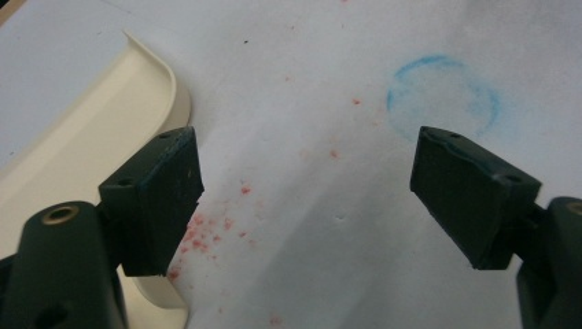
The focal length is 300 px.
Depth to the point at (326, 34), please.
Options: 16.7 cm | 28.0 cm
16.7 cm
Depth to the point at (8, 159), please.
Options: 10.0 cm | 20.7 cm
20.7 cm
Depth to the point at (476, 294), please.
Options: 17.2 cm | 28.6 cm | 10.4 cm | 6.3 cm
10.4 cm
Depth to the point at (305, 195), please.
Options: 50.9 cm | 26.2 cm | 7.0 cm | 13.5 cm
13.5 cm
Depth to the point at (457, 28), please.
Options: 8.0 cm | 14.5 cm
14.5 cm
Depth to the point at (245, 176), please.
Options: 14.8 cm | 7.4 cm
14.8 cm
